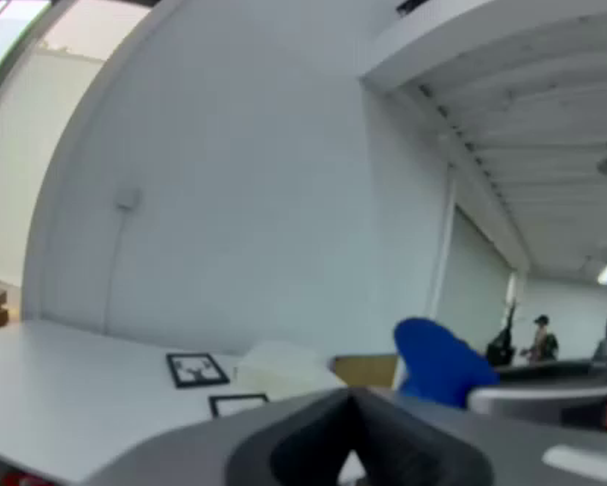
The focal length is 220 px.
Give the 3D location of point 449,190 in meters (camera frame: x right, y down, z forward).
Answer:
(1.246, -0.507, 1.675)

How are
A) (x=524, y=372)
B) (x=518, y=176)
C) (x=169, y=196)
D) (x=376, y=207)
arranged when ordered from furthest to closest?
(x=518, y=176) → (x=376, y=207) → (x=169, y=196) → (x=524, y=372)

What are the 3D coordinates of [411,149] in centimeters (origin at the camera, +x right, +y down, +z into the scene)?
(75.4, -71.4, 146.3)

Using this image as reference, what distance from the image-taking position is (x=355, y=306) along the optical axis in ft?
3.86

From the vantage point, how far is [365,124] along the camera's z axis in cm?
126.3

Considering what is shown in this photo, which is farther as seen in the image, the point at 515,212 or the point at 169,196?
the point at 515,212

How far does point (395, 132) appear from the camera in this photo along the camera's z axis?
4.537 feet

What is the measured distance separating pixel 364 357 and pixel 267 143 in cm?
122.8

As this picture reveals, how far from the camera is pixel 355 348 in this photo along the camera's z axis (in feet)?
3.80

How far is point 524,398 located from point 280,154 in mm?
1098

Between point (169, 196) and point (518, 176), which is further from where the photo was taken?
point (518, 176)

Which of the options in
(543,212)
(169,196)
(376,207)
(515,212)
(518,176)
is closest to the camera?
(169,196)

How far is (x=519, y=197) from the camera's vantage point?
186.8cm

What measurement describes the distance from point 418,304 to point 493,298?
2341 millimetres

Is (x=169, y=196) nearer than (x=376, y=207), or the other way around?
(x=169, y=196)

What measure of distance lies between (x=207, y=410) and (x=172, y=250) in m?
0.60

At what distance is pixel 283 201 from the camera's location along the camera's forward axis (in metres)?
1.02

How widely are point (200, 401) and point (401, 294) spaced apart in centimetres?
129.7

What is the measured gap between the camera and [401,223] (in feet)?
4.52

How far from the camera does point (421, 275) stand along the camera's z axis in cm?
147.2

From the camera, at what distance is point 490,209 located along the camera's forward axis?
79.37 inches

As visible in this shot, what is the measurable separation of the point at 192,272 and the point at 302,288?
19.04 inches

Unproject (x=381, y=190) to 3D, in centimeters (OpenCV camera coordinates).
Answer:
(47.1, -33.7, 130.5)
